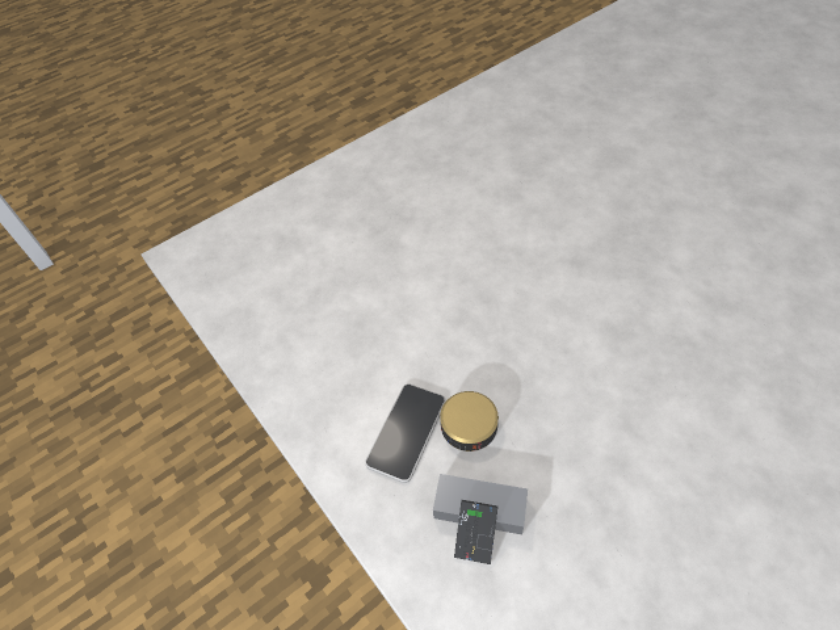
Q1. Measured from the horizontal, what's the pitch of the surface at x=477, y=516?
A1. Approx. 38°.

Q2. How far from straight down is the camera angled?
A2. Approx. 37°.

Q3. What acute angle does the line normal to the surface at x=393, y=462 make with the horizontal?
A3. Approx. 90°.

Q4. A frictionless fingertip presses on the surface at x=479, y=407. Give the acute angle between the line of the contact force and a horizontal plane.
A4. Approx. 90°.

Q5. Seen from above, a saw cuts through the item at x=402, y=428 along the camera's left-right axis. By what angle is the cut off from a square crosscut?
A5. Approx. 28°.

